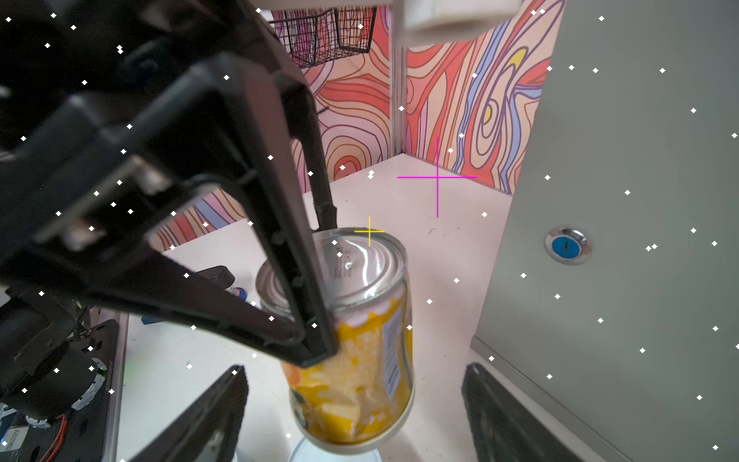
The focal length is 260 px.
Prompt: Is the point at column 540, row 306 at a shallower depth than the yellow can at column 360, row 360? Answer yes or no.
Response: No

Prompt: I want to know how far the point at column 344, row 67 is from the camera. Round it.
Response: Around 64 cm.

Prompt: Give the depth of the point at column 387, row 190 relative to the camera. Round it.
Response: About 62 cm.

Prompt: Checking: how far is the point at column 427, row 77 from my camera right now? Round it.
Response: Approximately 67 cm.

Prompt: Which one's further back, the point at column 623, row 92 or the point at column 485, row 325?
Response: My answer is the point at column 485, row 325.

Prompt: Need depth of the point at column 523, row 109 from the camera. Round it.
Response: Close to 51 cm.

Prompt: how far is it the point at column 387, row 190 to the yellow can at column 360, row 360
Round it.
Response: They're about 55 cm apart.

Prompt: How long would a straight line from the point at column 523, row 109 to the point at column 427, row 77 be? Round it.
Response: Roughly 26 cm in a straight line.

